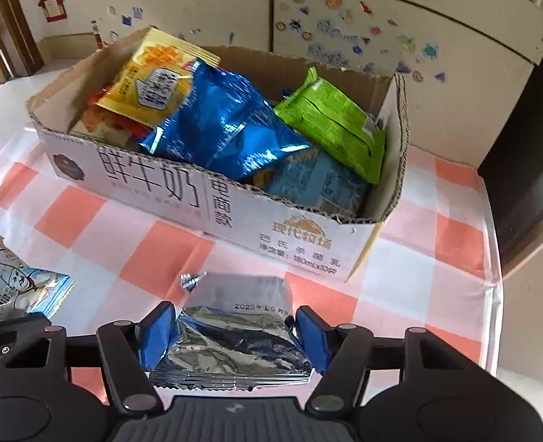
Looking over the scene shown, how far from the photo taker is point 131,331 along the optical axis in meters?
0.091

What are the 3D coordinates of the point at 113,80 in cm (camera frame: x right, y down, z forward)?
(-16.1, -15.1, 28.1)

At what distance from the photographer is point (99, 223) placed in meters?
0.235

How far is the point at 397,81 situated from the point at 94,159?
26.6cm

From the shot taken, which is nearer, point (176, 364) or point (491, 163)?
point (176, 364)

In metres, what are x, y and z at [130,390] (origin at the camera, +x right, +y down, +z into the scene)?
(-0.029, 0.036, 0.056)

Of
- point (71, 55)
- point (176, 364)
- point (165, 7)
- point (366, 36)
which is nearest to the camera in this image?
point (176, 364)

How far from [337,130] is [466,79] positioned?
0.166m

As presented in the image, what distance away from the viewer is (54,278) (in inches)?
6.03

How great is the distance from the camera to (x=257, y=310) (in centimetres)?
12.8

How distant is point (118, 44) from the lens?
270 mm

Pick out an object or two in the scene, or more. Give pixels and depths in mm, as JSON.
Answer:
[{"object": "silver foil packet", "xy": [240, 329], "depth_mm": 121}, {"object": "blue foil bag", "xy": [223, 124], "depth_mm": 180}, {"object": "light-blue snack packet", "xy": [9, 290], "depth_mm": 139}, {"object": "green packet", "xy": [334, 124], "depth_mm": 213}, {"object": "yellow packet", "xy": [154, 77], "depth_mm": 212}]

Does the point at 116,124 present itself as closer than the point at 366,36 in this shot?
Yes

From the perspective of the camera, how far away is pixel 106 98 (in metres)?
0.209

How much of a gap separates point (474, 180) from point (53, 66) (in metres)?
1.461

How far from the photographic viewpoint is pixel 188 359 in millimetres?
111

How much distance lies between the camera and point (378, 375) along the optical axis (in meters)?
0.166

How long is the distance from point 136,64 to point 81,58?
1167 millimetres
